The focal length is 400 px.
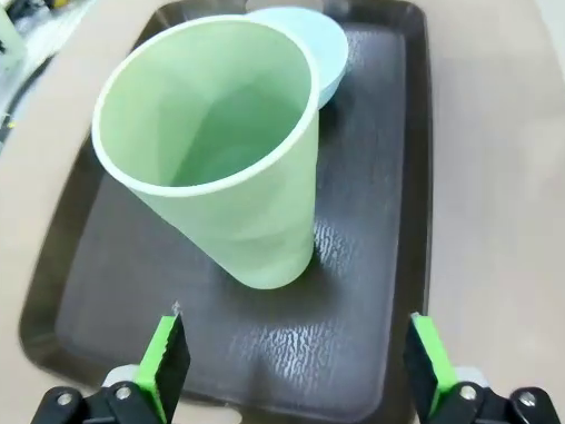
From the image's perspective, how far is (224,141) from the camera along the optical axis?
0.223 m

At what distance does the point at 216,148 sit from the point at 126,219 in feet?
0.423

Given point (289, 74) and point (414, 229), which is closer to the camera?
point (289, 74)

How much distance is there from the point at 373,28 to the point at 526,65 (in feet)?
0.529

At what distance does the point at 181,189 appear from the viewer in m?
0.127

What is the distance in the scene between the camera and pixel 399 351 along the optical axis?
23.5 centimetres

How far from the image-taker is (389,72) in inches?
13.37

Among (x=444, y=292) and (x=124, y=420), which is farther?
(x=444, y=292)

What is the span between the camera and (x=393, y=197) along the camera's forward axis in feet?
0.938

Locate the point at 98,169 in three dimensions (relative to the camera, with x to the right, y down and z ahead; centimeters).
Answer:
(-16.2, -3.7, 32.8)

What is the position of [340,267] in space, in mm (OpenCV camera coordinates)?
(39, 38, 269)

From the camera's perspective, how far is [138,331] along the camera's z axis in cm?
26.6

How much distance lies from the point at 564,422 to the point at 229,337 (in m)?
0.241

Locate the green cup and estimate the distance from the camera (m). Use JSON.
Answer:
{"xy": [220, 145], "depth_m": 0.224}

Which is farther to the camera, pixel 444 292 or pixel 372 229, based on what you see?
pixel 372 229

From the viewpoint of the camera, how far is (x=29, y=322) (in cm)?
26.1

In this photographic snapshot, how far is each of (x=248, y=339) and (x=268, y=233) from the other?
113mm

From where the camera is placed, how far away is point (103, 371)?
253 millimetres
